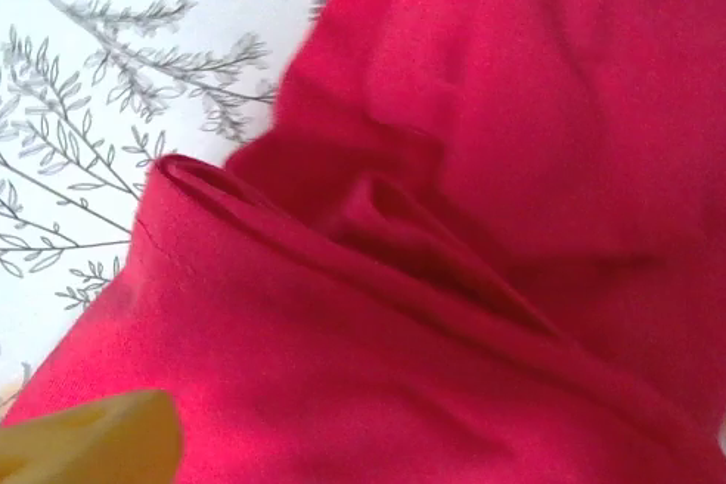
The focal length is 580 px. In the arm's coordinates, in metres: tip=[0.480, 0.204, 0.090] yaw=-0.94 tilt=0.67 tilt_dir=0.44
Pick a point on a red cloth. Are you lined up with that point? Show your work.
Red cloth: at (452, 313)
Where the gripper would land if lowered straight down: (428, 387)
Offset right in the image ≈ 0.004 m
Offset up in the image ≈ 0.016 m
Image right, in the arm's axes = (cos(yaw), sin(yaw)) = (cos(-0.94), sin(-0.94)) = (0.590, -0.808)
Image up, in the arm's axes = (-sin(yaw), cos(yaw)) = (0.808, 0.590)
Move = offset right × image right + offset up × image up = 0.004 × (0.590, -0.808) + 0.016 × (0.808, 0.590) = (0.015, 0.006) m
Goal = tip + move = (0.480, 0.204) + (0.015, 0.006) = (0.495, 0.210) m
Length of the move = √(0.015² + 0.006²) = 0.016 m
Lined up (within 0.02 m)? 0.016 < 0.02, so yes
